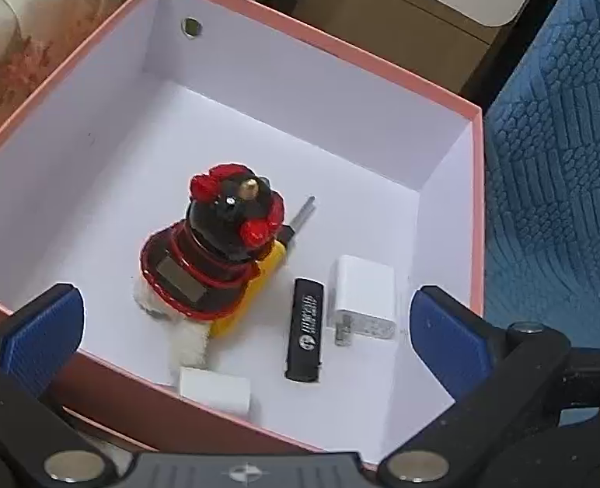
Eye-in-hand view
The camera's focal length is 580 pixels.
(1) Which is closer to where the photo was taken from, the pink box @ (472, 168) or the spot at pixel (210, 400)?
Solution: the spot at pixel (210, 400)
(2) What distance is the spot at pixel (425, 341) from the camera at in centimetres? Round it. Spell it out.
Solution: fourteen centimetres
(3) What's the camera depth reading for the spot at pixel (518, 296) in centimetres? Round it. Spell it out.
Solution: fifty-five centimetres
